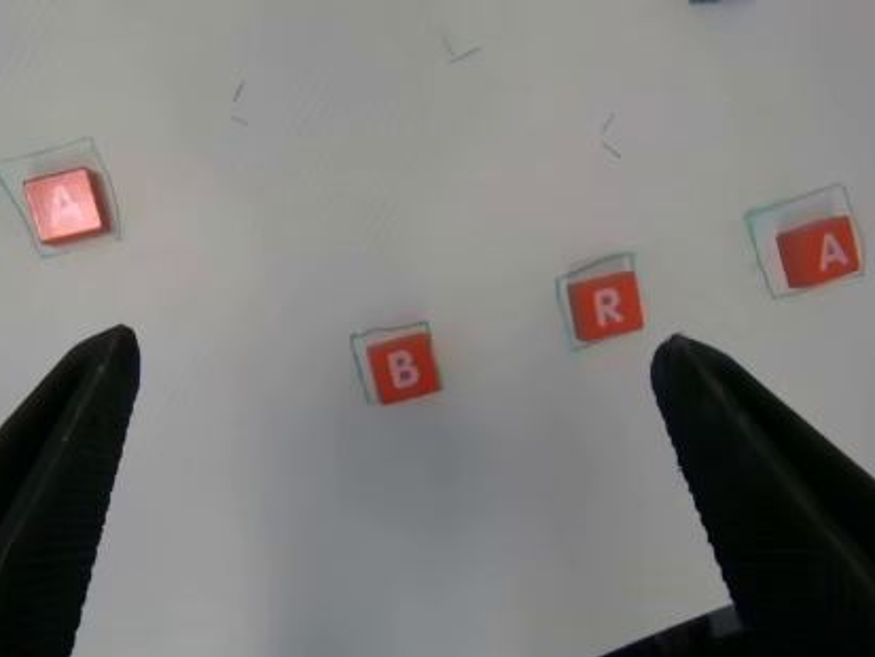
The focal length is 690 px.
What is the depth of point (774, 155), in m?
0.353
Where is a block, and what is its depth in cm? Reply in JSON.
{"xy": [818, 246], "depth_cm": 34.5}
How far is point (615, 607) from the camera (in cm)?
37.5
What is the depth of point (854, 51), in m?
0.350
